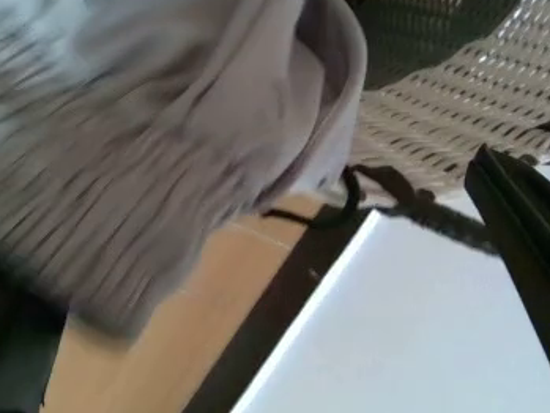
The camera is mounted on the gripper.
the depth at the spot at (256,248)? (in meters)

Approximately 0.851 m.

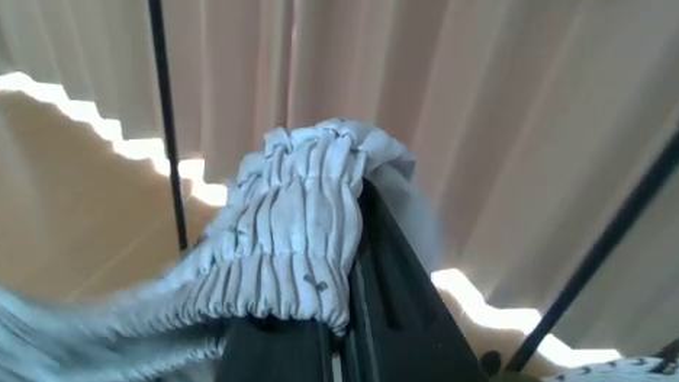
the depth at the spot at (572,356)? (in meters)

Approximately 1.137 m.

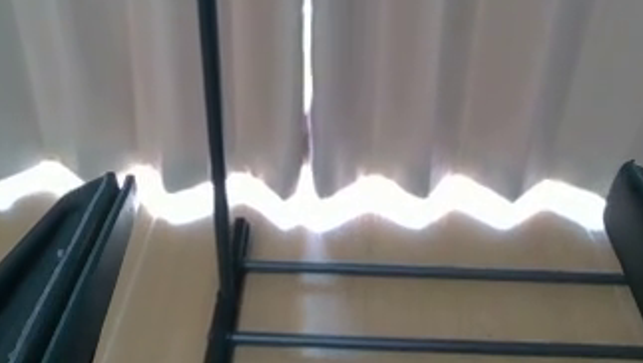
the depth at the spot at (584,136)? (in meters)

Approximately 1.212 m.

